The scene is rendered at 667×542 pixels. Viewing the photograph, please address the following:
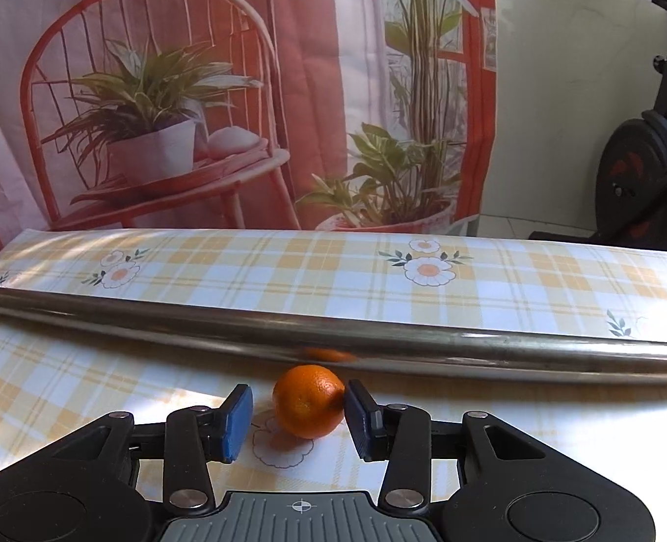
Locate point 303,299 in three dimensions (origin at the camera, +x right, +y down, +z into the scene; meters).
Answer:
(-0.021, 0.020, 0.257)

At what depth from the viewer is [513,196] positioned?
1.17 metres

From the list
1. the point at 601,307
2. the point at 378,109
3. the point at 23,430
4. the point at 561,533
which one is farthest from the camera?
the point at 378,109

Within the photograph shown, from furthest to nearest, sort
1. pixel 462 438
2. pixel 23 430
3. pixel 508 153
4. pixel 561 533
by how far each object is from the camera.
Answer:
pixel 508 153, pixel 23 430, pixel 462 438, pixel 561 533

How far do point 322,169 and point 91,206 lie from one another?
0.42 meters

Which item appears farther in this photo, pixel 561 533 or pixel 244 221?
pixel 244 221

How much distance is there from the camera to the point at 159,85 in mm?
452

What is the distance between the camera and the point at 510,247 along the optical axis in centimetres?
29.8

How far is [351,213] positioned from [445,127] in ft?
0.91

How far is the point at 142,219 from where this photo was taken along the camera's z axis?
21.82 inches

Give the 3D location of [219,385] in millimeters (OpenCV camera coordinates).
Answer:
(-66, 66, 199)

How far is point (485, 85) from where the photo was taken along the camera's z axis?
68.0 cm

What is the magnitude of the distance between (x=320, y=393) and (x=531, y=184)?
49.30 inches

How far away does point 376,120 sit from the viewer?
64.8 cm

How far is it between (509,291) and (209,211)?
49.9cm

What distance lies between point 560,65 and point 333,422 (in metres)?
1.27

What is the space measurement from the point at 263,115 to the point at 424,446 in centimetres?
58.4

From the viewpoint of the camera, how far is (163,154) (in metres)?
0.51

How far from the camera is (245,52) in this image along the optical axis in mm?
483

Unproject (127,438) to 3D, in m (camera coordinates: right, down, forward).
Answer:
(-0.047, 0.038, 0.068)

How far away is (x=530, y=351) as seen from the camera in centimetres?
17.3

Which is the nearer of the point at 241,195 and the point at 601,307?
the point at 601,307

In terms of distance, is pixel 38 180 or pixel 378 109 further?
pixel 378 109
